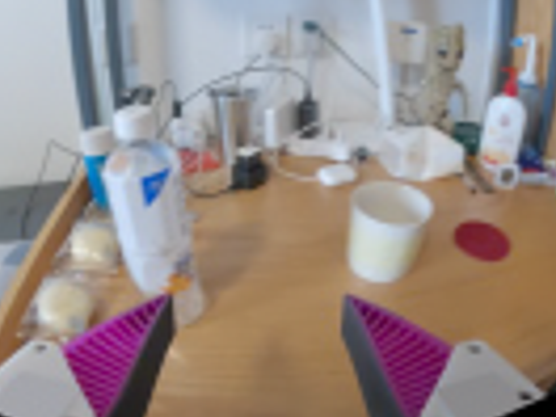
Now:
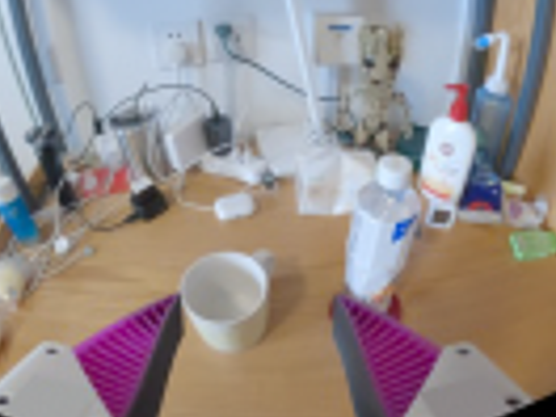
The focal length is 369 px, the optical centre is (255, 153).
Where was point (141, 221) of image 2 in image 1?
[243, 189]
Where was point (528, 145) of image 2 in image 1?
[555, 125]
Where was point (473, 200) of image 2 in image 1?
[525, 165]
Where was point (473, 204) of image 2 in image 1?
[526, 168]
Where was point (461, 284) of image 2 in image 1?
[536, 221]
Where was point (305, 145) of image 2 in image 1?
[377, 133]
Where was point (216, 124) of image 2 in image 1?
[308, 105]
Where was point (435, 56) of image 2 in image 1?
[471, 64]
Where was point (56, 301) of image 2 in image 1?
hidden
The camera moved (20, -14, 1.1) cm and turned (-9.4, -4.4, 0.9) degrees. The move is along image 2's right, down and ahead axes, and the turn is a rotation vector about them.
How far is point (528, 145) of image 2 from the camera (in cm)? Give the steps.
In image 1: (555, 125)
Lens distortion: too large to triangulate
Depth by eye ≈ 48.3 cm
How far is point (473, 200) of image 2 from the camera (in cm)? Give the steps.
In image 1: (525, 165)
Lens distortion: too large to triangulate
Depth by eye ≈ 48.8 cm
